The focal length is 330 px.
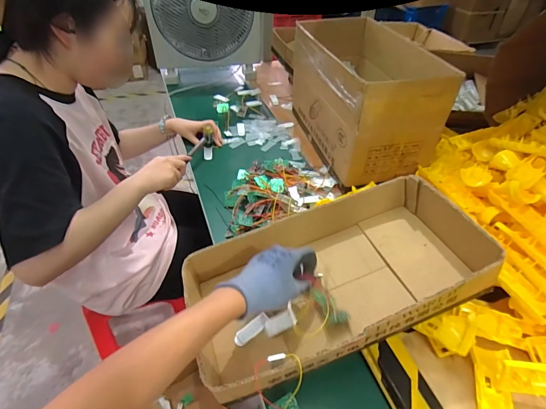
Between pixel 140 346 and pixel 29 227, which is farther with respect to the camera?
pixel 29 227

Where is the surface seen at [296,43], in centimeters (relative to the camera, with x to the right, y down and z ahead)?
(6.5, -43.7, 89.6)

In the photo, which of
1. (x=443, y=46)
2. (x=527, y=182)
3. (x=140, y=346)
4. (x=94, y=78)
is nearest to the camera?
(x=140, y=346)

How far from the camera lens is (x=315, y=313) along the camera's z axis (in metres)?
0.51

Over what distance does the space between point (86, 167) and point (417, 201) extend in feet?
2.09

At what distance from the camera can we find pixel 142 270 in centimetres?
79.1

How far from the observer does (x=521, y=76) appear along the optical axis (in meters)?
0.82

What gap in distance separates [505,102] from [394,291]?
65.7 cm

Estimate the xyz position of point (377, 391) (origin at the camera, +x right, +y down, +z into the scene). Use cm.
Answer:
(14.1, 25.3, 44.8)

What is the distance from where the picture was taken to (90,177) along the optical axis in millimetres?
678

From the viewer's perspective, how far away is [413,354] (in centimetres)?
47.5

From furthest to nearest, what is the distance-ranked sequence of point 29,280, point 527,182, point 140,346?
point 527,182
point 29,280
point 140,346

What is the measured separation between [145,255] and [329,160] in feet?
1.65

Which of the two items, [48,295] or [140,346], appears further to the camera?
[48,295]

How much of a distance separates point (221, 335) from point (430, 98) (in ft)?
1.86

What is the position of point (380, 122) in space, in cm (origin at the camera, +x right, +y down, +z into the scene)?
(20.7, -15.8, 63.7)

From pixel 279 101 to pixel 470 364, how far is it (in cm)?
89.2

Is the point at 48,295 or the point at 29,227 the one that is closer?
the point at 29,227

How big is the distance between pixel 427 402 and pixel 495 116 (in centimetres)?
71.9

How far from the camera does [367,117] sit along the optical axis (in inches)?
24.58

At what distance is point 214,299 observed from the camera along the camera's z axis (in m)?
0.39

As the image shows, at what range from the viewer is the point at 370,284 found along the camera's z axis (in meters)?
0.53

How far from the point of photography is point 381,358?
1.545 feet
